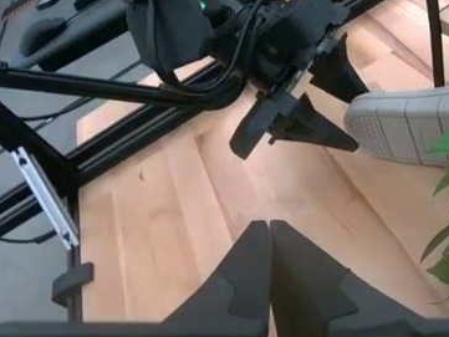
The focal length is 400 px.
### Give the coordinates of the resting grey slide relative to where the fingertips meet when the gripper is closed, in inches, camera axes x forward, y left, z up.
(9.2, -5.1, 2.2)

